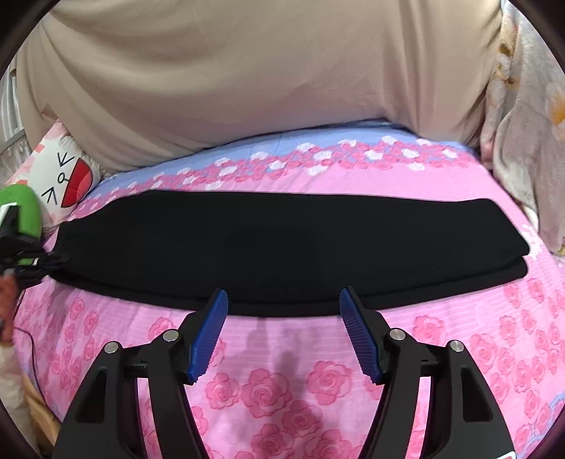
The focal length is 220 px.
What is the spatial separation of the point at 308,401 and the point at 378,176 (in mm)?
345

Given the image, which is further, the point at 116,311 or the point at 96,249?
the point at 96,249

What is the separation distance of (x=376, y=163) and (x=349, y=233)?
214 millimetres

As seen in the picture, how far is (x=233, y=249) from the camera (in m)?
0.257

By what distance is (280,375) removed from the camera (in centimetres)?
15.1

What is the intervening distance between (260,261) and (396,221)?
0.567 ft

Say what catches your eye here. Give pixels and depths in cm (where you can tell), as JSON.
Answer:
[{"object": "cartoon-face pillow", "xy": [67, 173]}, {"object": "large beige cover", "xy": [247, 71], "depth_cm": 33.7}, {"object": "floral blanket", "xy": [523, 141]}, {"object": "pink rose bedsheet", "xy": [283, 388], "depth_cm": 14.2}]

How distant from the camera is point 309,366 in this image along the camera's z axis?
15.4cm

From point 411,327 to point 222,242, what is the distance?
0.757 feet

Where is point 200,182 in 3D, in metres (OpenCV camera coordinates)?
(-0.174, -0.117, 0.429)

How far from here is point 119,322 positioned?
201 millimetres

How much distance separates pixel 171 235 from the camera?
0.946 ft

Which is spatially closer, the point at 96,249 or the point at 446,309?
the point at 446,309

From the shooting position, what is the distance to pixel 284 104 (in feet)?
1.346

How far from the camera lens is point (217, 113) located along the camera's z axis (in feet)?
1.384

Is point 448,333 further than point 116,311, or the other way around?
point 116,311

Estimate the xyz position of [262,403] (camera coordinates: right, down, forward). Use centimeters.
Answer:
(-1.6, 13.0, 13.5)

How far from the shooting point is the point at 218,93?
37.3cm
